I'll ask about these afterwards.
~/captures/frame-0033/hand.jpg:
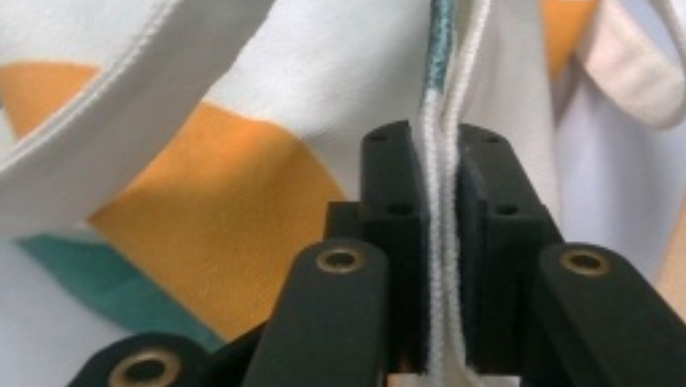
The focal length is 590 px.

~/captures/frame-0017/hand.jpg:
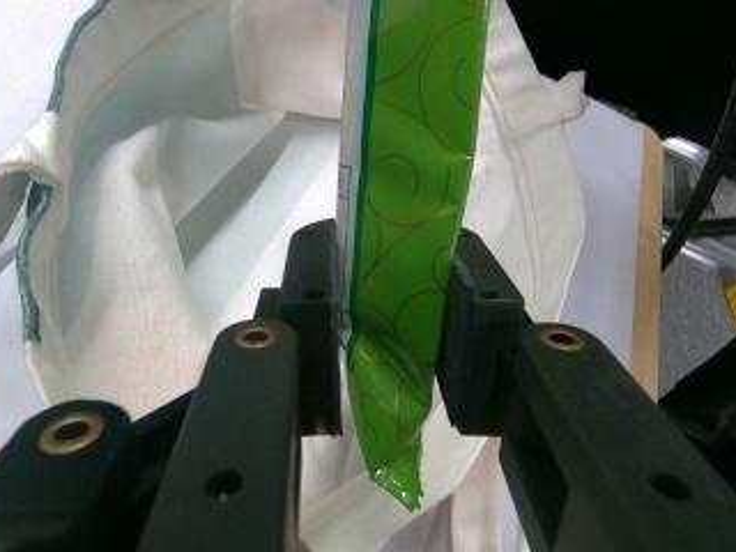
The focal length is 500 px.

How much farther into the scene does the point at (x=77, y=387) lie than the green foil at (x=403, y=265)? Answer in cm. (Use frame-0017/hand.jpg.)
about 4.8 cm
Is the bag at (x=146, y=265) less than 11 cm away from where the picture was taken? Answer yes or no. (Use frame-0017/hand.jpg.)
no
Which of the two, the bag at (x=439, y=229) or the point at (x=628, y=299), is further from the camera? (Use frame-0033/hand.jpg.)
the bag at (x=439, y=229)
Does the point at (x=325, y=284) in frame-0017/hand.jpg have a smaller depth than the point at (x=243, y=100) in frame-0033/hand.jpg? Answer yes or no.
yes
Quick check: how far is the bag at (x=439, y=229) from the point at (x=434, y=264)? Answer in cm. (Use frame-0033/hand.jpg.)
about 0.6 cm
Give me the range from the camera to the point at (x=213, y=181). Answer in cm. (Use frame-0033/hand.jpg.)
about 16.5 cm
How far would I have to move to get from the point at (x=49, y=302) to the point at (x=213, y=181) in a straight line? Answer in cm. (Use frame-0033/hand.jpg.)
about 6.2 cm
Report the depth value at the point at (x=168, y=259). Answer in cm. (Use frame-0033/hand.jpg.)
about 15.8 cm
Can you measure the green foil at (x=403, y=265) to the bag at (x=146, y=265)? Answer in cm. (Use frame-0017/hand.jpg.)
about 10.9 cm
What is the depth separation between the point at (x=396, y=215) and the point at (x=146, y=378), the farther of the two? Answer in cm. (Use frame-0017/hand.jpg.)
about 6.3 cm
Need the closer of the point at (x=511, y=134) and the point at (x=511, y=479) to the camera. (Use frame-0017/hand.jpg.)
the point at (x=511, y=479)
